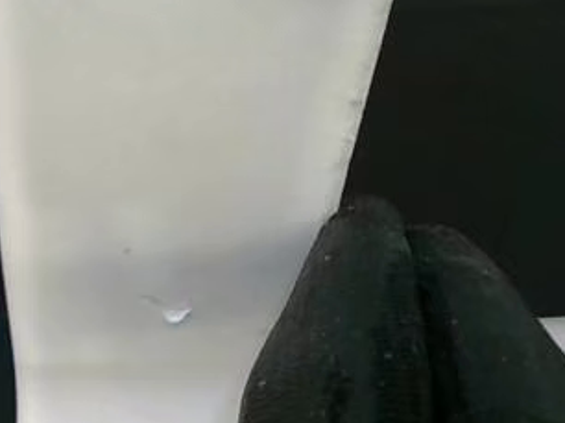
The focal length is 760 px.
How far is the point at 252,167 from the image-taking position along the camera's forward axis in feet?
0.295

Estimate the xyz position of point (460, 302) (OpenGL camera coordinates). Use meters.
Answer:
(0.017, -0.009, -0.072)

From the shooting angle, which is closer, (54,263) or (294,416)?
(294,416)

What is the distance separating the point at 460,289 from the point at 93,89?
44 mm

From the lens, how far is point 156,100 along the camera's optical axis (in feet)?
0.273

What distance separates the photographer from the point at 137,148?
8.7 cm

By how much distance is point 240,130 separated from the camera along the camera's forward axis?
0.087 meters

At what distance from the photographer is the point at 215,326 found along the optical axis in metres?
0.105

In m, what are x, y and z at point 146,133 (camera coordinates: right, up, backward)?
(-0.015, 0.009, -0.086)

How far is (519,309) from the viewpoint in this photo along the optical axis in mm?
74

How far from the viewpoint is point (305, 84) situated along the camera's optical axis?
0.084m

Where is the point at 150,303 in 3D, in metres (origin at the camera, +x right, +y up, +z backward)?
(-0.017, -0.012, -0.103)

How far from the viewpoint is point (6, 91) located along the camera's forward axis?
8.1 cm

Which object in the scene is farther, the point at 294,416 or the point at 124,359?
the point at 124,359

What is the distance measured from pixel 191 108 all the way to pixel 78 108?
0.039 ft

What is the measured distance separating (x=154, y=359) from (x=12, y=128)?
4.2cm

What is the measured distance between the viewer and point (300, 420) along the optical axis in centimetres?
6.2

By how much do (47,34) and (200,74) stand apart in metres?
0.016

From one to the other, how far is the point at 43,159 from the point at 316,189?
0.104 ft

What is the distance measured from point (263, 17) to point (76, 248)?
0.125 ft
